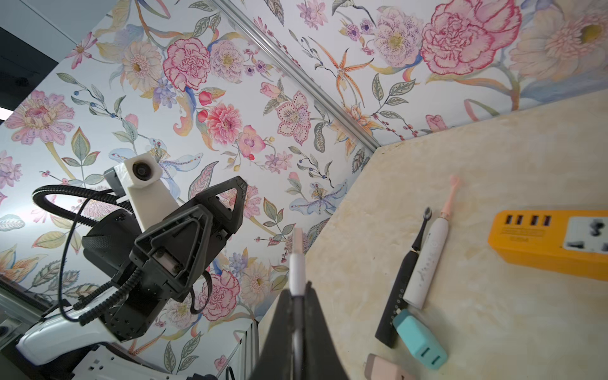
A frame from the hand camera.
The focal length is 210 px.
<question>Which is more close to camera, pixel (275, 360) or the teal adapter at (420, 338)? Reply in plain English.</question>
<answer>In the comparison between pixel (275, 360) and the teal adapter at (420, 338), the closer to the camera is pixel (275, 360).</answer>
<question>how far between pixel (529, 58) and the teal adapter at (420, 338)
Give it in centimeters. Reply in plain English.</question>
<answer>Measured point to point, pixel (529, 58) and the teal adapter at (420, 338) are 40.9 cm apart.</answer>
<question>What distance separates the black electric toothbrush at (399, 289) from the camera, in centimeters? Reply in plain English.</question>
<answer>The depth at the black electric toothbrush at (399, 289) is 31.9 cm.</answer>
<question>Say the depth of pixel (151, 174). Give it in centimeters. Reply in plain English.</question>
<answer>In this image, the depth of pixel (151, 174) is roughly 23.3 cm.</answer>
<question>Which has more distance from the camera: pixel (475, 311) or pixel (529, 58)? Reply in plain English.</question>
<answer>As for pixel (529, 58) and pixel (475, 311), the farther away is pixel (529, 58).</answer>
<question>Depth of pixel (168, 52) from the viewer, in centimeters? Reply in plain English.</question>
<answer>Judging by eye, pixel (168, 52) is 69.4 cm from the camera.</answer>
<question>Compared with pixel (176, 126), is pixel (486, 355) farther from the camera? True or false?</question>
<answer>false</answer>
